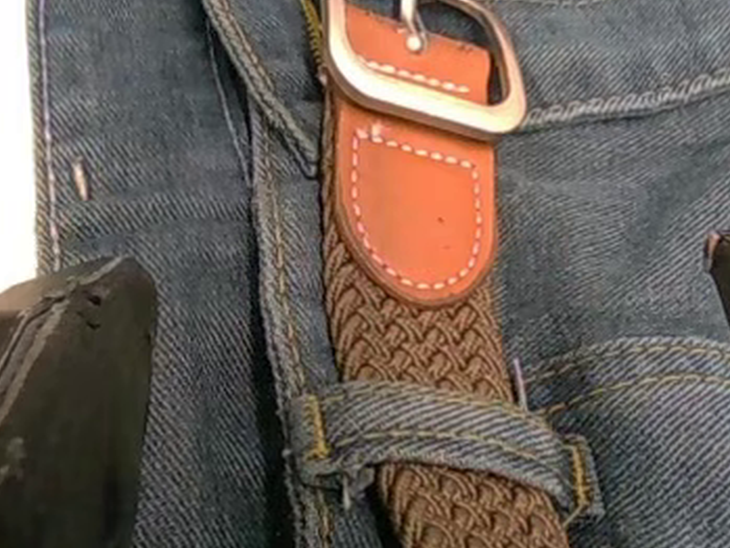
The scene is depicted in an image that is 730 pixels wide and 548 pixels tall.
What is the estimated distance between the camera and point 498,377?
4.63 inches

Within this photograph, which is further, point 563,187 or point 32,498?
point 563,187

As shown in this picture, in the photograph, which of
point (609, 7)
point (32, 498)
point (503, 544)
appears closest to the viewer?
point (32, 498)

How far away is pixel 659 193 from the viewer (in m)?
0.159

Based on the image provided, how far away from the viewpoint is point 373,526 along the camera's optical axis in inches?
4.14

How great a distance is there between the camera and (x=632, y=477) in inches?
4.73

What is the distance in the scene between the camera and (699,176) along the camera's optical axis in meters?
0.162

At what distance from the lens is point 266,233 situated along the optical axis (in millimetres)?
128

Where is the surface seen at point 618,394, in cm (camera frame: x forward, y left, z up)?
(12.8, -3.9, -1.8)

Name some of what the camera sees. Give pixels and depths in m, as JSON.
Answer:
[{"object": "buckle", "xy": [415, 51], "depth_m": 0.142}]

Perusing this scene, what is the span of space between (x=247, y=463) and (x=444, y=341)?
32mm

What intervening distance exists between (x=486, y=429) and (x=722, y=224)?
0.075 metres

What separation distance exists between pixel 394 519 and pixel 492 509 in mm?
12

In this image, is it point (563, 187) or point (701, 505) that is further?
point (563, 187)

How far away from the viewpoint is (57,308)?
7.3cm

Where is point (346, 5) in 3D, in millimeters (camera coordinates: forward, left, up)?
(144, 4, 48)

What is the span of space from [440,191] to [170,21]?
0.212 feet

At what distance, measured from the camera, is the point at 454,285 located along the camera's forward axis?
0.124 m
